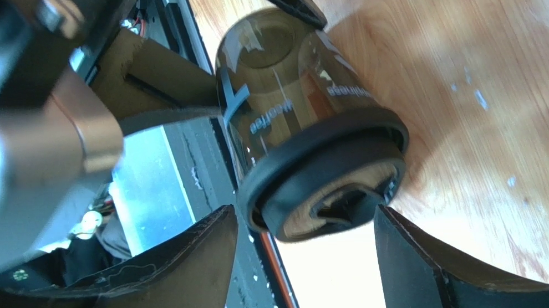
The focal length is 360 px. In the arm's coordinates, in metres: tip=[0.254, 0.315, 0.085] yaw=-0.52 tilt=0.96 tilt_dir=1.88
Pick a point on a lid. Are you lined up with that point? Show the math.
Lid: at (321, 175)
Where the gripper would land, going straight down: (309, 212)
Gap right in the picture ≈ 0.008 m
Gap up in the picture ≈ 0.017 m
Picture right, in the arm's axes = (cos(yaw), sin(yaw)) = (cos(-0.52), sin(-0.52)) = (0.868, -0.497)
Picture up, in the arm's axes = (-sin(yaw), cos(yaw)) = (0.497, 0.868)
Move = gap right × picture right + gap up × picture up = 0.008 × (0.868, -0.497) + 0.017 × (0.497, 0.868) = (0.015, 0.011) m
New position = tip + move = (0.254, 0.315) + (0.015, 0.011) = (0.269, 0.326) m
Length of the move = √(0.015² + 0.011²) = 0.019 m
Lined up (within 0.02 m)? 0.019 < 0.02, so yes
